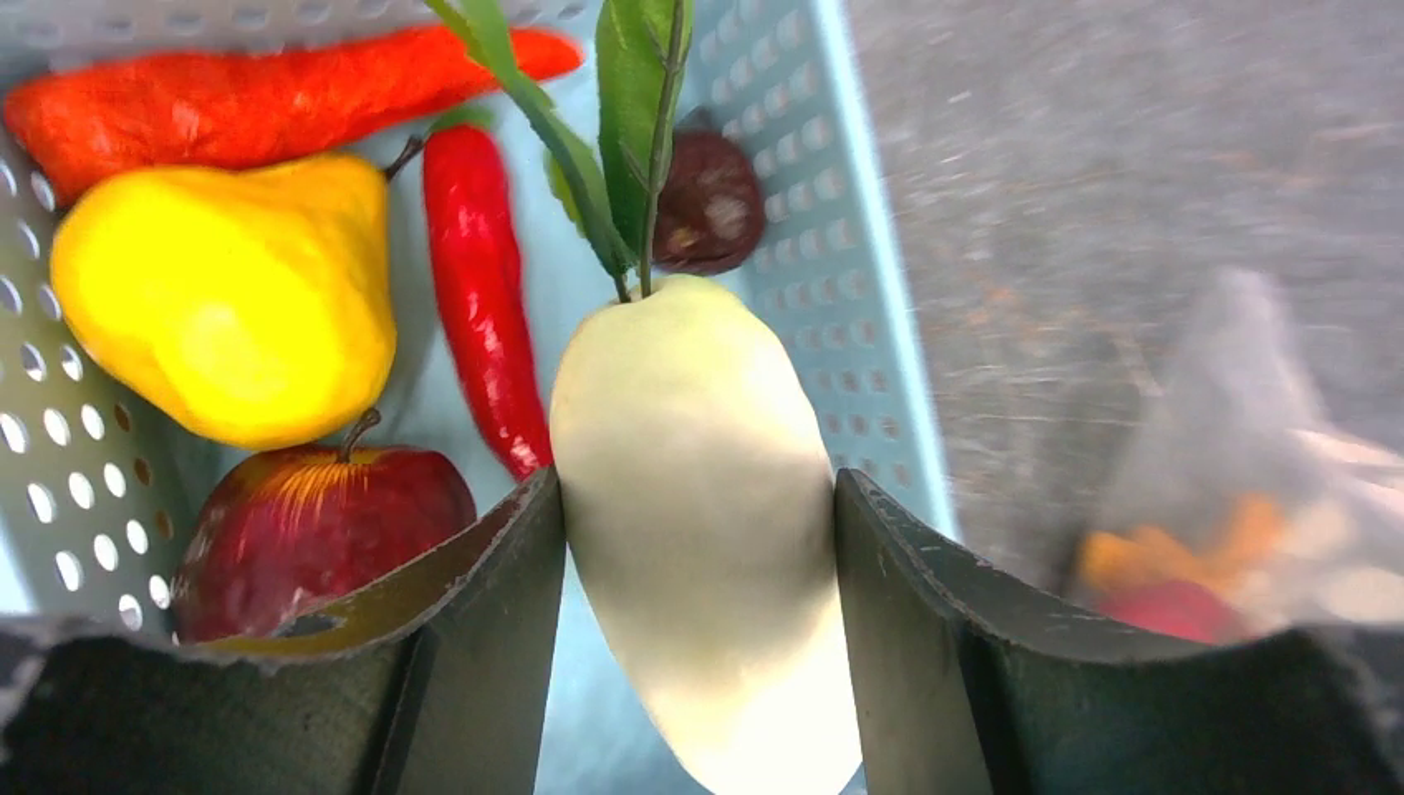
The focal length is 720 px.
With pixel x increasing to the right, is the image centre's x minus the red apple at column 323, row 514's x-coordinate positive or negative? Positive
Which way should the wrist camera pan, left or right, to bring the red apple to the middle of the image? Left
